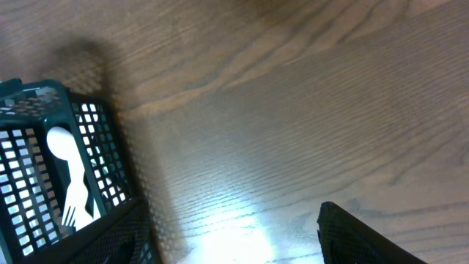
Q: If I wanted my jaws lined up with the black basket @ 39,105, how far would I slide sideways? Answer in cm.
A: Roughly 22.4 cm to the left.
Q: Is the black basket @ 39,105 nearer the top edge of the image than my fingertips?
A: Yes.
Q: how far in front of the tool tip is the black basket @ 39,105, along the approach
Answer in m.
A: Roughly 0.187 m.
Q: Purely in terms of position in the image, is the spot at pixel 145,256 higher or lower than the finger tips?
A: The spot at pixel 145,256 is lower in the image.
